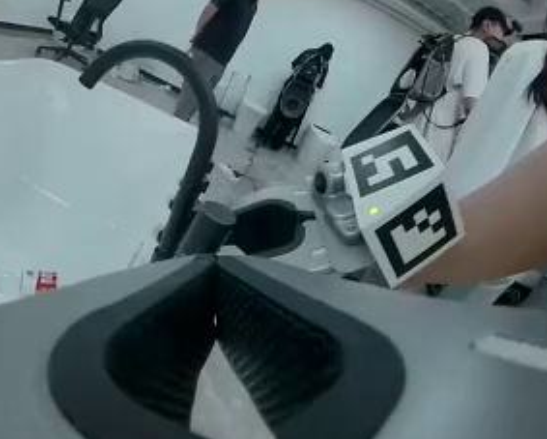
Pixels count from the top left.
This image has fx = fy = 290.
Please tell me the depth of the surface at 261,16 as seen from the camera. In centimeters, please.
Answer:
Its depth is about 331.1 cm.
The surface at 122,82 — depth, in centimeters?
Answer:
The depth is 296.7 cm.
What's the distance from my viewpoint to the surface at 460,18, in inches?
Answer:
Its depth is about 124.9 in.
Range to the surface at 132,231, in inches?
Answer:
Roughly 41.2 in.
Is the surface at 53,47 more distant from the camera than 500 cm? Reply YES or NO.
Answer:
NO
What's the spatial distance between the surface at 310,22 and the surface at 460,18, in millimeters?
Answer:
Just about 2167 mm.
